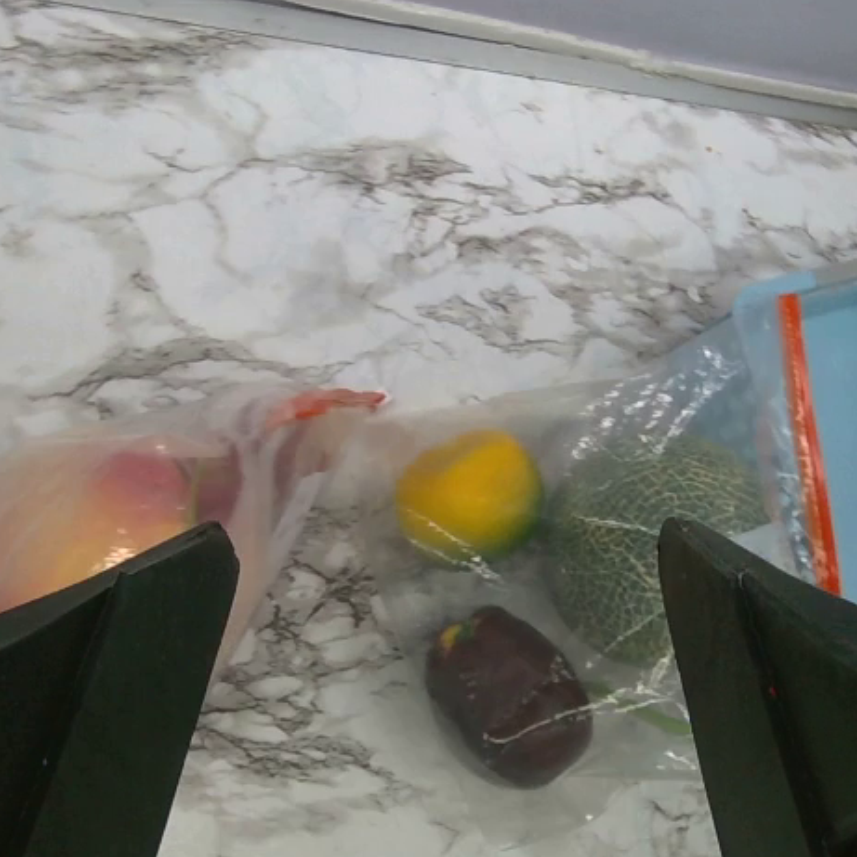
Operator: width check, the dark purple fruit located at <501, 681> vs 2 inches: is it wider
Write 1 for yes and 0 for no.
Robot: 1
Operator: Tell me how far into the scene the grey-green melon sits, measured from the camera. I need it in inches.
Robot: 13.3 inches.
